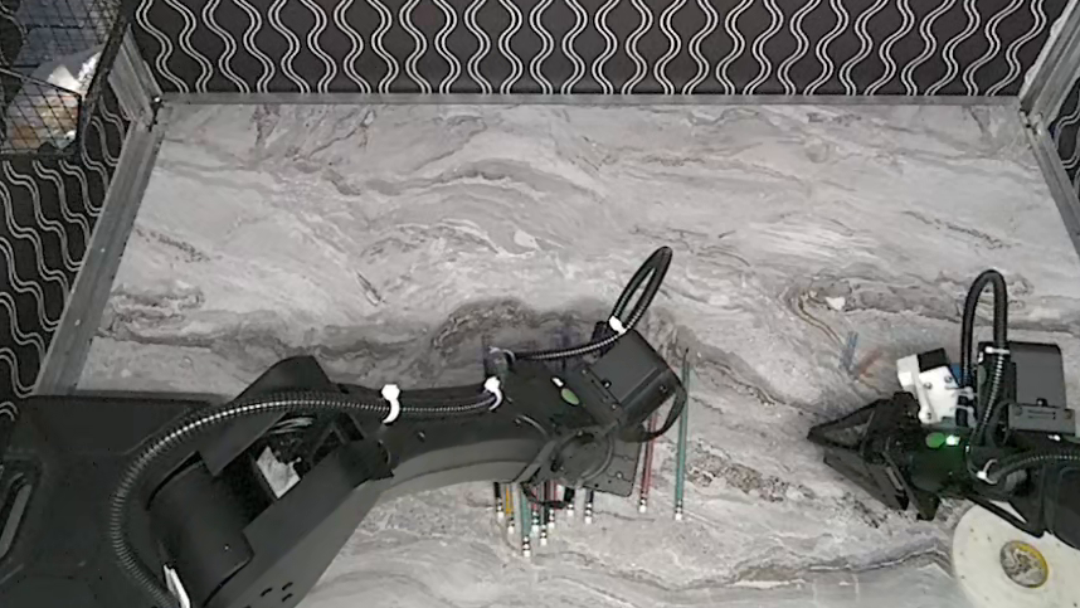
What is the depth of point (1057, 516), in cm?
62.8
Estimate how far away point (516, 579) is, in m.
0.856
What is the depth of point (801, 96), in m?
1.265
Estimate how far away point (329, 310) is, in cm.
103.1
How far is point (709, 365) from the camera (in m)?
0.994
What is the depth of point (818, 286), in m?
1.053
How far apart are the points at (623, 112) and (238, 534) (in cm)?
83.6
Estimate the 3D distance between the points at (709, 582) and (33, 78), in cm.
75.4
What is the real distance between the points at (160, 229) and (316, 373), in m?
0.667
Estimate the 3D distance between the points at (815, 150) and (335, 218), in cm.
59.9
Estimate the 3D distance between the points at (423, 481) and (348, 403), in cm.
7.8
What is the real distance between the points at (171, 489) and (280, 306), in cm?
54.7
